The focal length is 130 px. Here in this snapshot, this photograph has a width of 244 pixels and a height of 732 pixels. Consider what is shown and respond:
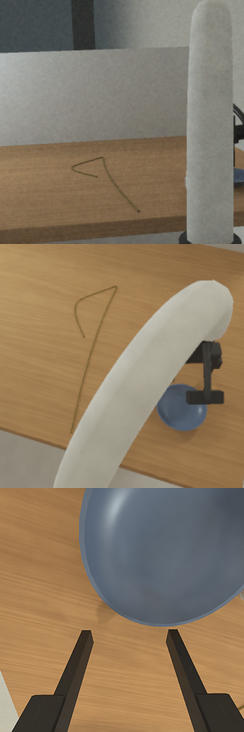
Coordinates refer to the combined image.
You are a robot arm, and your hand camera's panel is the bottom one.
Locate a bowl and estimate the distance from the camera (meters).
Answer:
[176, 547], 0.090 meters

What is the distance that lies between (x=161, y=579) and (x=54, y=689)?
0.246m

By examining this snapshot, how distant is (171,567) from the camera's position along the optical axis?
9.8cm

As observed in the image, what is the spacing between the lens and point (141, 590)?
108 millimetres

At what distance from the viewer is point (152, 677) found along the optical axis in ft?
0.618

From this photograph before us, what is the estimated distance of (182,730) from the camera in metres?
0.307

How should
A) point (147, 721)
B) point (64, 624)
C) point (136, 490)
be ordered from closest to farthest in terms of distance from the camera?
point (136, 490) → point (64, 624) → point (147, 721)

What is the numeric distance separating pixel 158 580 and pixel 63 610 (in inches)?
3.79

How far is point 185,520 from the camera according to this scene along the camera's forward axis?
8.1 centimetres

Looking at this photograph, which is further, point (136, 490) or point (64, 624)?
point (64, 624)

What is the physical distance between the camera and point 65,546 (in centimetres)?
9.9

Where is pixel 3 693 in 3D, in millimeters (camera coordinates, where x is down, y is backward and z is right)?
(1240, -2008, -1753)

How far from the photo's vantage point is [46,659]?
17.6 cm

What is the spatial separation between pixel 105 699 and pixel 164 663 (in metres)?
0.141

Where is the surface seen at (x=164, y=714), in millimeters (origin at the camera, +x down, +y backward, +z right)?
(217, -260, 90)

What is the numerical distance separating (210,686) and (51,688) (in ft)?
0.840

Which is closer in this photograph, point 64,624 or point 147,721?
point 64,624

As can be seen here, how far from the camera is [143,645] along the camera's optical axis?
5.99 inches
